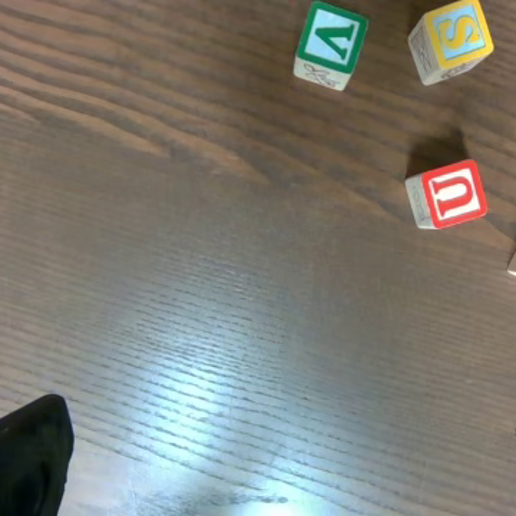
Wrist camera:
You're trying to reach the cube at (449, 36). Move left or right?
Right.

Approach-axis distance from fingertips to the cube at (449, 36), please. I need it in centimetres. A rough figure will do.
Approximately 19 centimetres.

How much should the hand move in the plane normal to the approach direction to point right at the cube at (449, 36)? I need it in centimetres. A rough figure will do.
8 centimetres to the right, 7 centimetres up.

